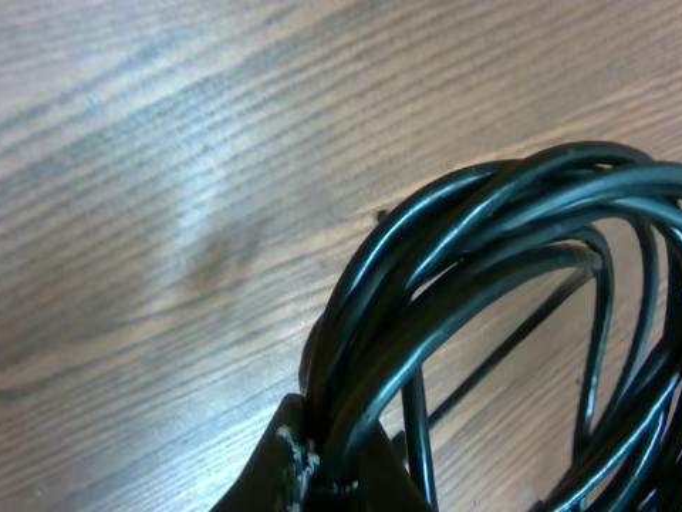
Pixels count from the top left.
Question: Which one is deeper in the image, the point at (84, 319) or the point at (583, 87)?
Answer: The point at (583, 87).

Question: Which is closer to the camera if you compare the point at (431, 87) and the point at (192, 53)?
Answer: The point at (192, 53).

Question: Okay, the point at (267, 33) versus the point at (669, 40): which one's closer to the camera?
Answer: The point at (267, 33).

Question: I'd like the distance from the camera to the point at (471, 462).
Answer: 13.0 in.

Question: what's the real distance the point at (84, 319) to the point at (192, 53)
Answer: 5.7 in.

